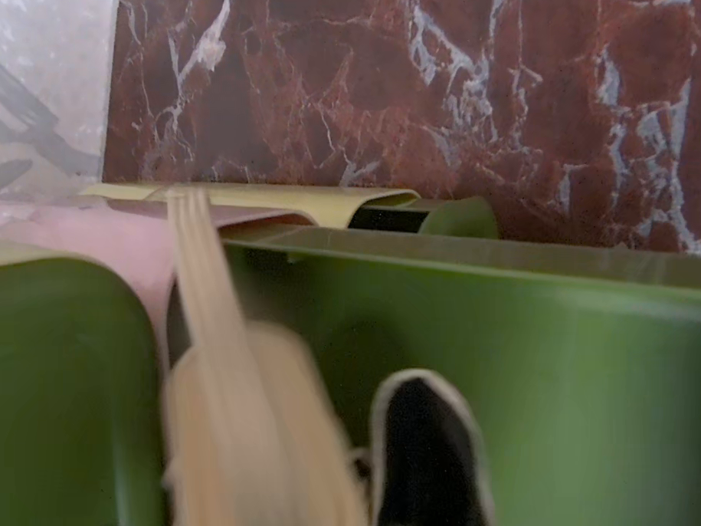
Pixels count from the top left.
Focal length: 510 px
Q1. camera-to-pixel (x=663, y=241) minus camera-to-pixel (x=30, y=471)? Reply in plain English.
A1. Depth difference is 4.2 inches.

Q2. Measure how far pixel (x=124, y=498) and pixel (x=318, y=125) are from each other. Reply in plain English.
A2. About 7.6 inches.

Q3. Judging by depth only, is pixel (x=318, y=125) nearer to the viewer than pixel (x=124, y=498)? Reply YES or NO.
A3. NO

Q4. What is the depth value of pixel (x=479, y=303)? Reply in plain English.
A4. Close to 3.9 inches.

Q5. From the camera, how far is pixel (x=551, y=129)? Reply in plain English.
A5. Its depth is about 8.1 inches.

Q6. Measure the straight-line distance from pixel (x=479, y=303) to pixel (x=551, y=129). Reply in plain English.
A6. Roughly 5.0 inches in a straight line.

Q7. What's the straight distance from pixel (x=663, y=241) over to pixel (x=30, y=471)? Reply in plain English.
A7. Approximately 7.8 inches.

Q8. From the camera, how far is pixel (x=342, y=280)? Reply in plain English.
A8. Looks like 4.5 inches.

